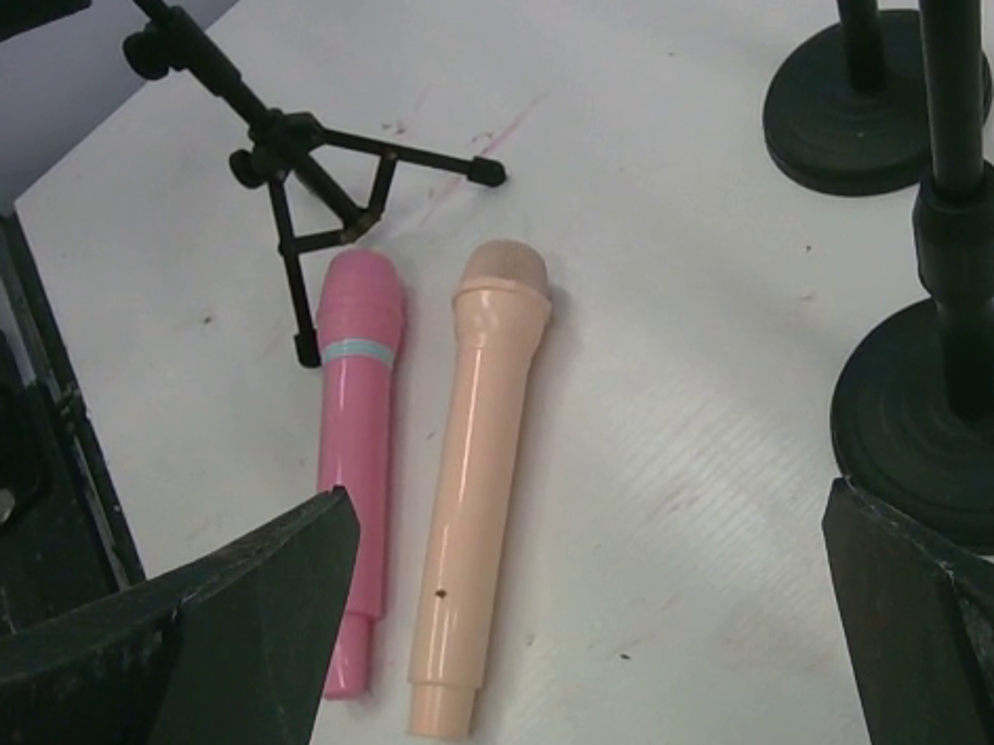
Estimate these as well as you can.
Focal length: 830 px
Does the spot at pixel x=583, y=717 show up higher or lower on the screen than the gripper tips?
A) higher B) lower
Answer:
B) lower
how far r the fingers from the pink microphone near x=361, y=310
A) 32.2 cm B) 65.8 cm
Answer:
A) 32.2 cm
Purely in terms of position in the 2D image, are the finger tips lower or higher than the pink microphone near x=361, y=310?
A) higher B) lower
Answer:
B) lower
